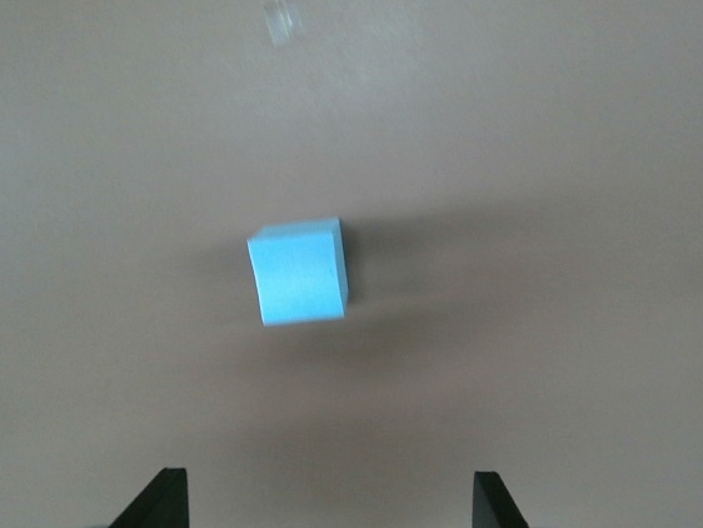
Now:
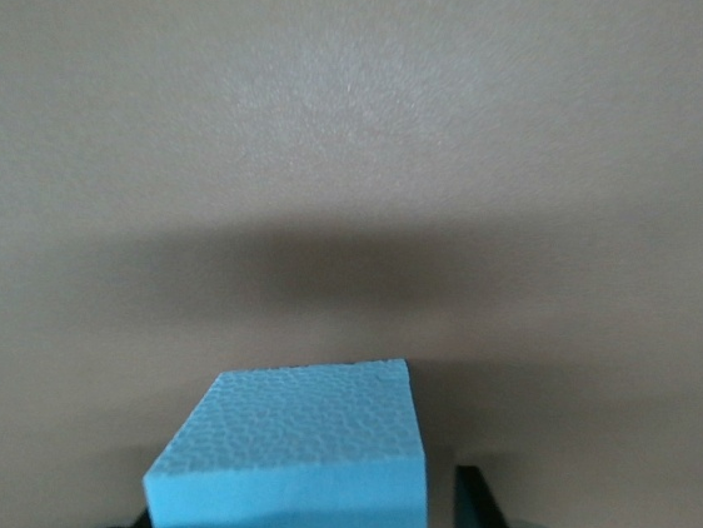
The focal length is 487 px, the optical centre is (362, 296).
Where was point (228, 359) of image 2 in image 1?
[267, 210]
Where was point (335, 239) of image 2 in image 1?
[306, 157]
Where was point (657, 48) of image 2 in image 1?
[422, 76]
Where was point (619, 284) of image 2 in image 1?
[422, 171]
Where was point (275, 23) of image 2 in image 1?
[279, 75]
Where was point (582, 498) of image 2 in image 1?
[420, 268]
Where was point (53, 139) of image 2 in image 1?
[197, 123]
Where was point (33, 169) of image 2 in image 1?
[190, 135]
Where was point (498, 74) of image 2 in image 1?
[363, 89]
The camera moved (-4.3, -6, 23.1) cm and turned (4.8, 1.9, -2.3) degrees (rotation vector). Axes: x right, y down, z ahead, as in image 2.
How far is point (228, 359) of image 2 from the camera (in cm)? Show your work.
Same point in image 1: (267, 210)
Lens distortion: small
Corrected for the turn = (267, 210) rotated by (-4.8, -1.9, 2.3) degrees = (254, 247)
Disparity in y = 247 − 359 = -112 px
Pixels from centre = 247 − 296 = -49 px
Depth = (focal length × move down − pixels from centre × move ahead) ÷ disparity = (487 × (-6) − (-49) × 23.1) ÷ (-112) = (-2922 − (-1131.9)) ÷ (-112) = -1790.1 ÷ (-112) = 16.0 cm
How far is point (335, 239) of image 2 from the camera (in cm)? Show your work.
Same point in image 1: (306, 157)
Lens distortion: small
Corrected for the turn = (306, 157) rotated by (-4.8, -1.9, 2.3) degrees = (296, 197)
Disparity in y = 197 − 239 = -42 px
Pixels from centre = 197 − 296 = -99 px
Depth = (focal length × move down − pixels from centre × move ahead) ÷ disparity = (487 × (-6) − (-99) × 23.1) ÷ (-42) = (-2922 − (-2286.9)) ÷ (-42) = -635.1 ÷ (-42) = 15.1 cm
